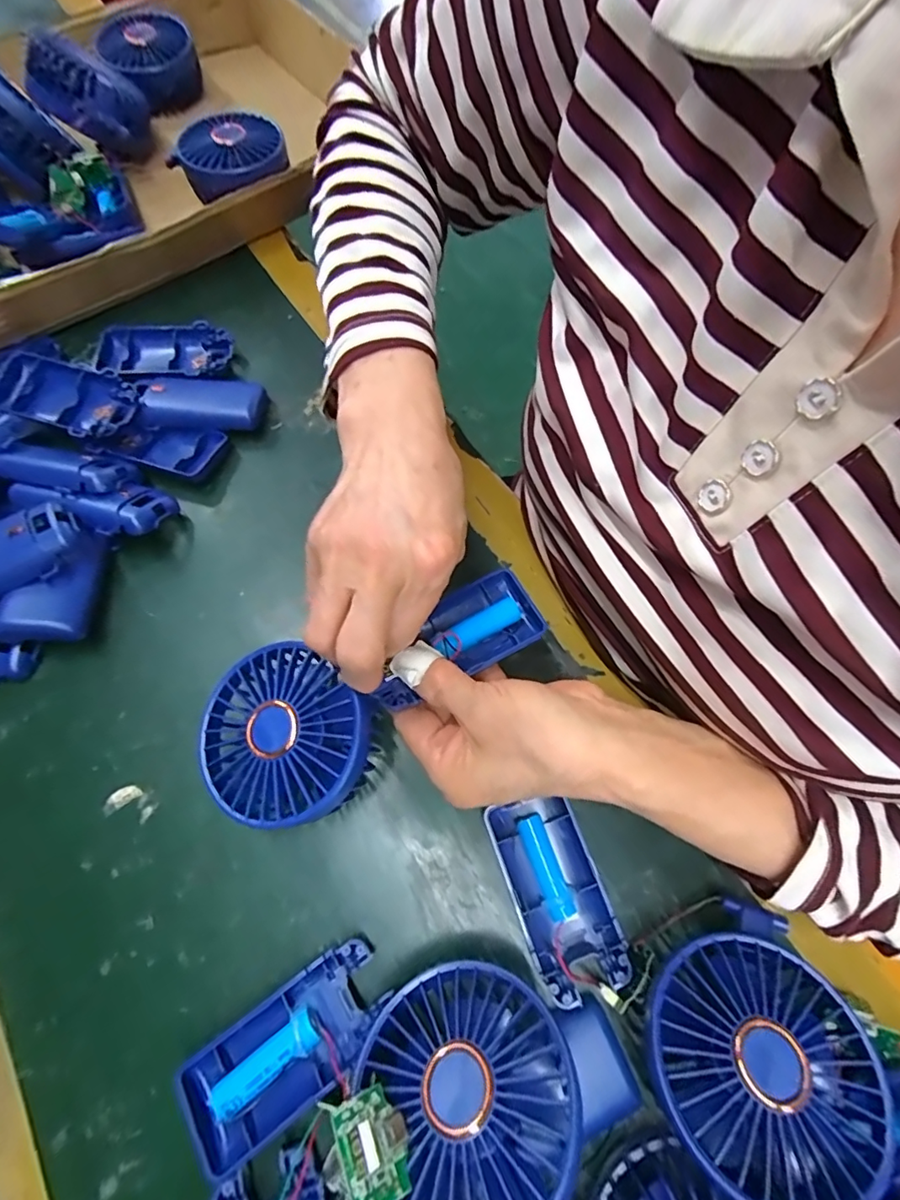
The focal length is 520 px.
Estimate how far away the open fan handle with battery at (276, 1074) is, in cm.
23.5
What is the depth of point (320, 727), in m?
0.246
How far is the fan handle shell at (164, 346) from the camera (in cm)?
38.6
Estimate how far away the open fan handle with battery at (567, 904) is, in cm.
26.1
